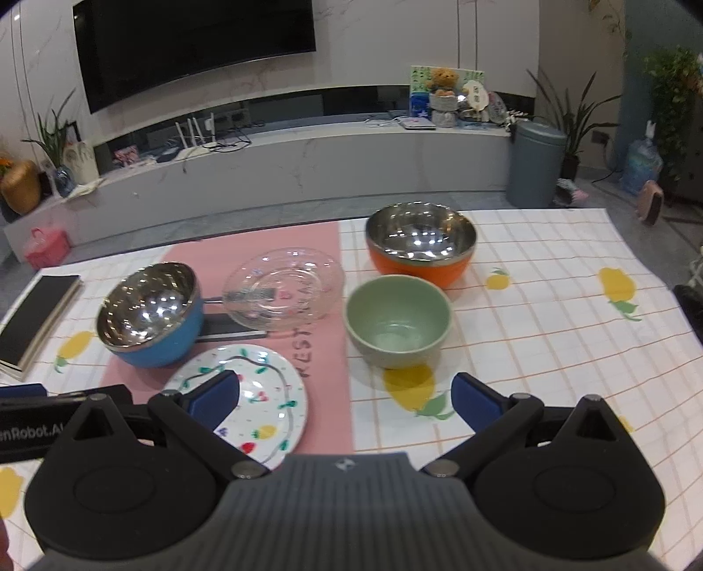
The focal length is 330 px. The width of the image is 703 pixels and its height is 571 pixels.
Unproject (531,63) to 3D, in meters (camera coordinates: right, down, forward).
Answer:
(1.012, -1.279, 1.250)

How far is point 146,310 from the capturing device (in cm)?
33.3

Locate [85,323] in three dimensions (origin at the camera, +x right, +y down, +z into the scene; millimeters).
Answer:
(-396, 41, 381)

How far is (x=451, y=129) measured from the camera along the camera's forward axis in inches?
52.99

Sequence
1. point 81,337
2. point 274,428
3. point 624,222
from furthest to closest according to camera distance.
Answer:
point 624,222
point 81,337
point 274,428

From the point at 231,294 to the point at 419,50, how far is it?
1.552 metres

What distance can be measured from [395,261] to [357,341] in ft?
0.322

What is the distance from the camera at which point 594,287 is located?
14.55 inches

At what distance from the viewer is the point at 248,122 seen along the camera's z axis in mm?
1434

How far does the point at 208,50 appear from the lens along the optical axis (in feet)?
3.627

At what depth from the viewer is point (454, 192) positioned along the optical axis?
151.5cm

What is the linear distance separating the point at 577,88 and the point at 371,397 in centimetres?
211.8

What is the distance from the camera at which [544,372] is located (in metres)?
0.287

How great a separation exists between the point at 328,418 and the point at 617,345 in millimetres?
348

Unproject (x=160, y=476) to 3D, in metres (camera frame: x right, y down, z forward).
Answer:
(-0.035, 0.034, 0.048)

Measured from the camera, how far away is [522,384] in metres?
0.281

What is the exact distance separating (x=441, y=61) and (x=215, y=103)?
3.791ft

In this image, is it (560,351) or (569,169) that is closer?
(560,351)

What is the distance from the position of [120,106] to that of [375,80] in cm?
137.6

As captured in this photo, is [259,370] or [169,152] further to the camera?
[169,152]

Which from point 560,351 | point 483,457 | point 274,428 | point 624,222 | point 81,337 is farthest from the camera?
point 624,222

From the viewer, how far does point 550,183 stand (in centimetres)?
124.4
